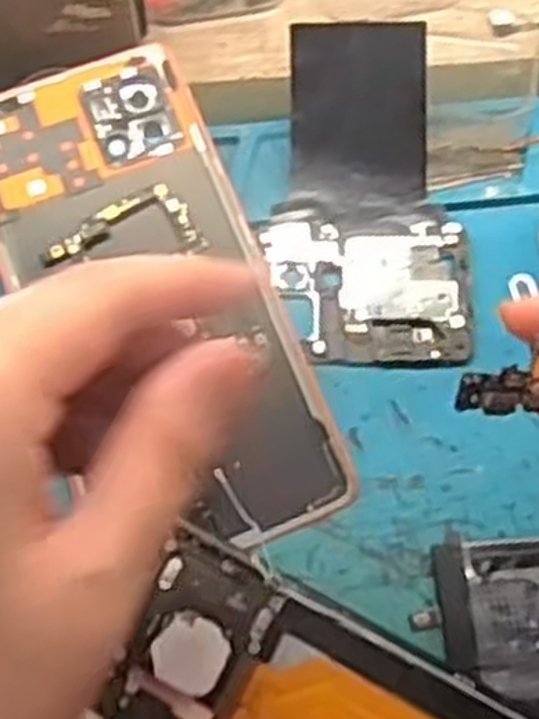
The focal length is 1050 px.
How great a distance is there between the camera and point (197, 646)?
11.44 inches

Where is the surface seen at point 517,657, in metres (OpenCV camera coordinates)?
(0.064, 0.075, 0.287)

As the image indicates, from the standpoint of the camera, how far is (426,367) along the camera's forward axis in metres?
0.33

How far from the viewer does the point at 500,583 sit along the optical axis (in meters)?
0.29

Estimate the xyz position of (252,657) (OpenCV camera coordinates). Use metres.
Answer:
(-0.004, 0.075, 0.289)

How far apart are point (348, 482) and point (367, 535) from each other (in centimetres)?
1.5

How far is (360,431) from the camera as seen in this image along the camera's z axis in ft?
1.05

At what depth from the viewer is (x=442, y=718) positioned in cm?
28.3

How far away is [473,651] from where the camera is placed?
28.9 centimetres

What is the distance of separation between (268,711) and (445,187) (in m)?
0.17

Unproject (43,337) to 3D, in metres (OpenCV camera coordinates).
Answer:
(-0.043, -0.005, 0.204)

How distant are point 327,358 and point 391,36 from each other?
0.11 meters

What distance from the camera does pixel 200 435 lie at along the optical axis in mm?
224

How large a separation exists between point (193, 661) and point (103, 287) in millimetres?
118

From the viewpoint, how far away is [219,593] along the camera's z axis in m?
0.29

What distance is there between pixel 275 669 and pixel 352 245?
0.425ft

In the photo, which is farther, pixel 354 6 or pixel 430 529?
pixel 354 6

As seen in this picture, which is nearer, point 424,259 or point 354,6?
point 424,259

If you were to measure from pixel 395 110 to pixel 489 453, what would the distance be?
0.11 m

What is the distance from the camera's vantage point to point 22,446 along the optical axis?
7.82 inches
